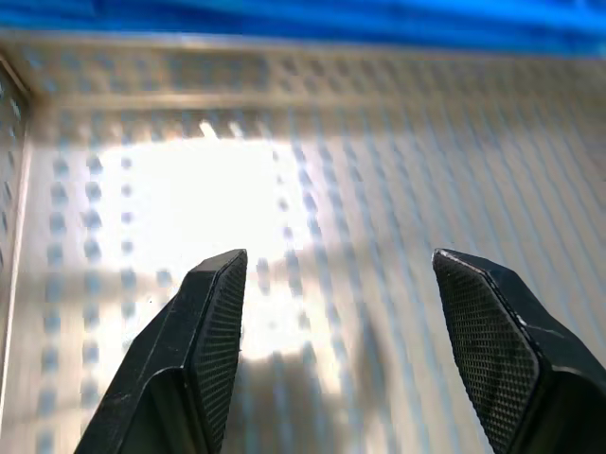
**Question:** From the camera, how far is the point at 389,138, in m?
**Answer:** Depth: 0.210 metres.

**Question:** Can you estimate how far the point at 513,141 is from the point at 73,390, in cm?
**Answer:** About 26.6 centimetres, straight-line.

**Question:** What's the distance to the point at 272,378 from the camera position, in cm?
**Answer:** The point at 272,378 sits about 14.9 centimetres away.

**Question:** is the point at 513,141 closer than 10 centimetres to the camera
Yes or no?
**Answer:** no

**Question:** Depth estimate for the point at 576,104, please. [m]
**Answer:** About 0.254 metres from the camera.

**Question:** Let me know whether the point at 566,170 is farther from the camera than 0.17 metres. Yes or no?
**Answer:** yes

